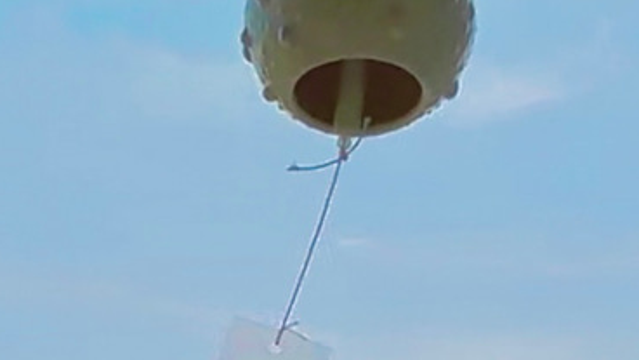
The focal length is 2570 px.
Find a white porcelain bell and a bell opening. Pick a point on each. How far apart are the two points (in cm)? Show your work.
White porcelain bell: at (358, 23), depth ≈ 84.2 cm
Bell opening: at (377, 93), depth ≈ 89.4 cm
Difference across the image ≈ 2.4 cm
Depth difference = 89.4 - 84.2 = 5.2 cm
Total distance = √(difference across the image² + depth difference²) = √(2.4² + 5.2²) = 5.7 cm
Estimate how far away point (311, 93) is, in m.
0.892
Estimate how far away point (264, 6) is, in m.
0.869
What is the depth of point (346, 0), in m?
0.842
